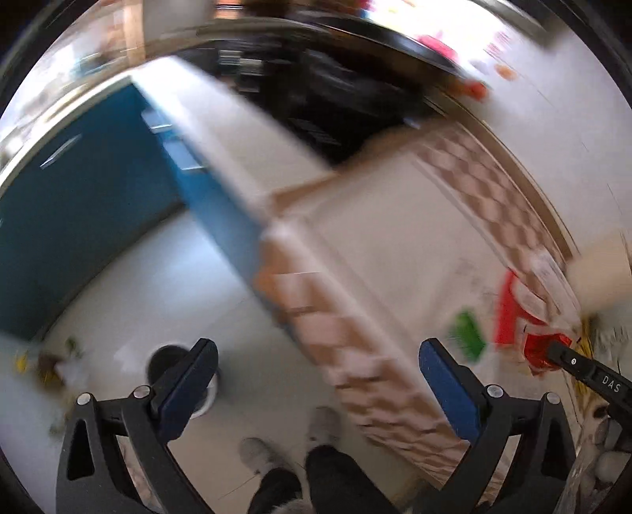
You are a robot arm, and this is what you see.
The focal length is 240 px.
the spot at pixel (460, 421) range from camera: 6.0 cm
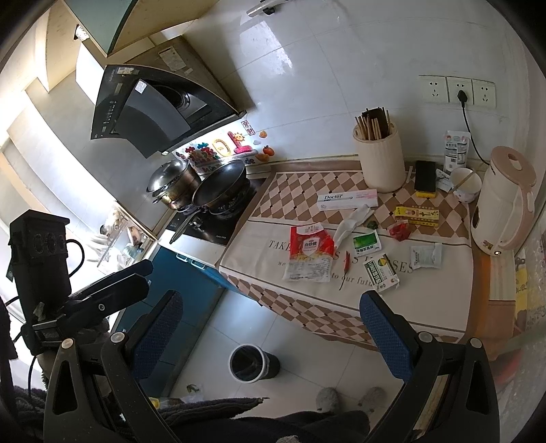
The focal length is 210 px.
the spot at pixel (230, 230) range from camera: 90.2 cm
